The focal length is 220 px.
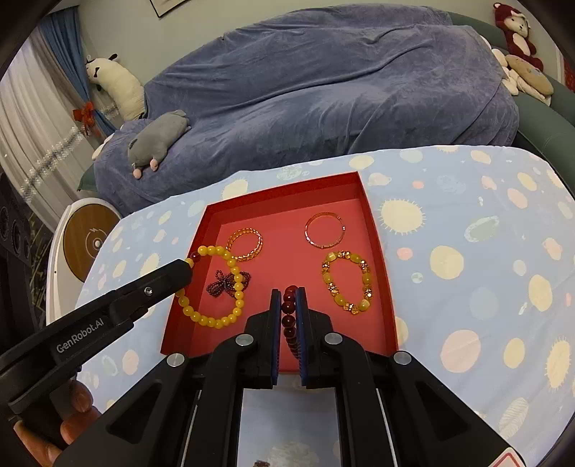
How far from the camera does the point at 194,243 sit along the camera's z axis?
0.983 ft

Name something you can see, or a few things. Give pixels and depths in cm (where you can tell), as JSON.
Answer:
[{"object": "yellow-and-gold bead bracelet", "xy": [347, 283]}, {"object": "pale blue cloth", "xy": [467, 252], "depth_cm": 20.9}, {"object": "thin red bangle", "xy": [324, 230]}, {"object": "bunched dark purple bead strand", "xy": [228, 283]}, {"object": "yellow bead bracelet", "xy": [212, 321]}, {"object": "orange coil bracelet", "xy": [246, 243]}]

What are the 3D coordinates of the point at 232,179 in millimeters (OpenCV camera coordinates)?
(-123, -137, 467)

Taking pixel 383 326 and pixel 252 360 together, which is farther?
pixel 383 326

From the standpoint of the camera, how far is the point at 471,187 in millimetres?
260

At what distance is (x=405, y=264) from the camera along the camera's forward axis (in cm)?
23.2

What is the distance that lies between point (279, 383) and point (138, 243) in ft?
1.494

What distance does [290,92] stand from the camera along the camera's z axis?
0.930 meters

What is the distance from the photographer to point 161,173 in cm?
90.4

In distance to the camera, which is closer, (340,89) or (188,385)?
(188,385)

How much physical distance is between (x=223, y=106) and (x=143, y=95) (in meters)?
0.815

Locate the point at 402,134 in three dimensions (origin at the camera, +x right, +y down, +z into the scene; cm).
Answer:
(42.2, -40.0, 68.3)

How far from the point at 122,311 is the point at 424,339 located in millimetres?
243

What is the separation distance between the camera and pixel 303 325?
0.297 feet

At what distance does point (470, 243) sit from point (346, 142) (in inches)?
25.13

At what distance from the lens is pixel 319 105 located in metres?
0.727

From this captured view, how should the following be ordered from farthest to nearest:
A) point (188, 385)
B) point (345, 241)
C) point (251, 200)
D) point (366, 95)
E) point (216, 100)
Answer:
point (216, 100), point (366, 95), point (251, 200), point (345, 241), point (188, 385)

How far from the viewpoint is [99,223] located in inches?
35.15
